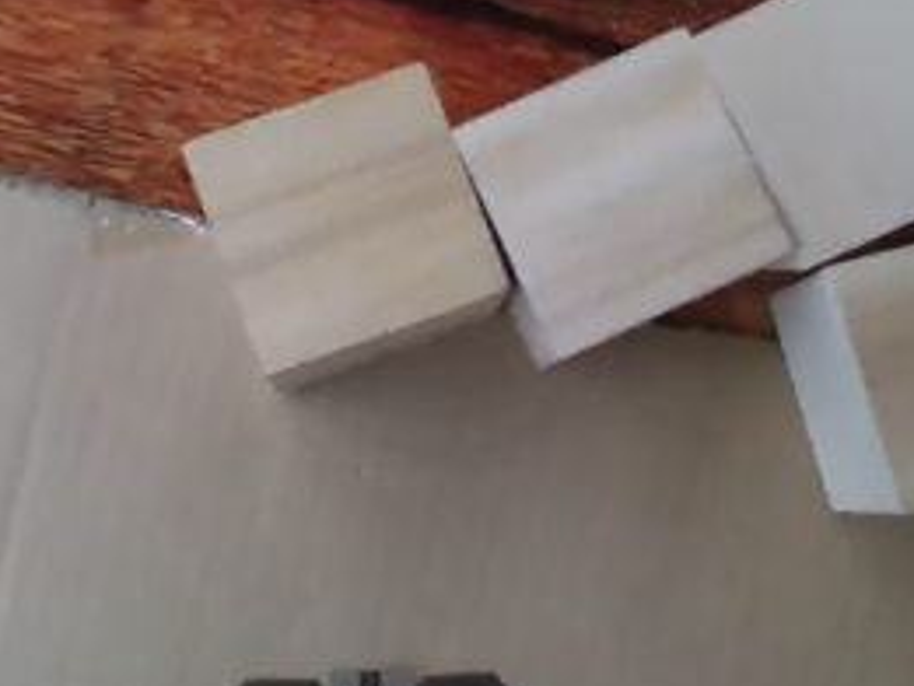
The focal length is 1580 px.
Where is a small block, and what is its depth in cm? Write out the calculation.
Pixel: (625, 201)
Edge pixels: (507, 245), (736, 139)
Apparent size = sqrt((736 - 507)**2 + (245 - 139)**2) = 252 px
Physical size ~ 5.8 cm
Distance = focal length * physical size / apparent size = 1580 * 5.8 / 252 = 36.4 cm
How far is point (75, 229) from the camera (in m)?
0.423
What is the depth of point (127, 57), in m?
0.428
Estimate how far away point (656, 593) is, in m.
0.418
